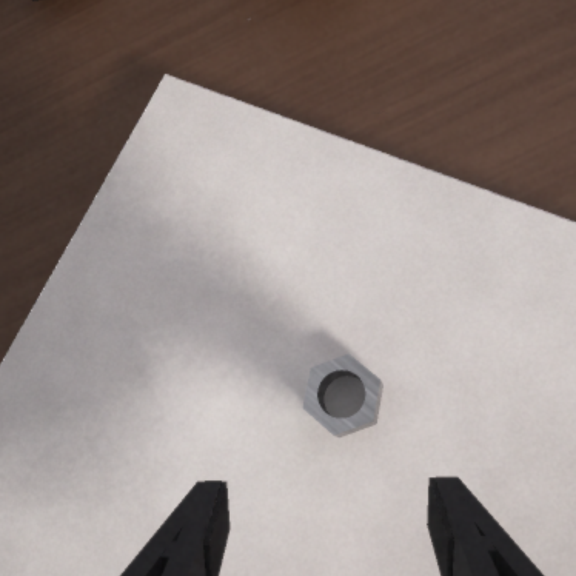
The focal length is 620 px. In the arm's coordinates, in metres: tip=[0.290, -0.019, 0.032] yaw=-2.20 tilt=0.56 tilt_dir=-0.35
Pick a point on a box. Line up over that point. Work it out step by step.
Box: at (327, 530)
Where the gripper would land: (350, 498)
Offset right in the image ~ -0.006 m
Offset up in the image ~ -0.007 m
Image right, in the arm's axes = (cos(yaw), sin(yaw)) = (cos(-2.20), sin(-2.20)) = (-0.589, -0.808)
Image up, in the arm's axes = (-sin(yaw), cos(yaw)) = (0.808, -0.589)
Move = offset right * image right + offset up * image up = -0.006 * (-0.589, -0.808) + (-0.007) * (0.808, -0.589) = (-0.002, 0.009) m
Goal = tip + move = (0.290, -0.019) + (-0.002, 0.009) = (0.288, -0.010) m
Length of the move = sqrt((-0.002)**2 + 0.009**2) = 0.009 m
Already lined up (within 0.02 m)? 0.009 < 0.02, so yes
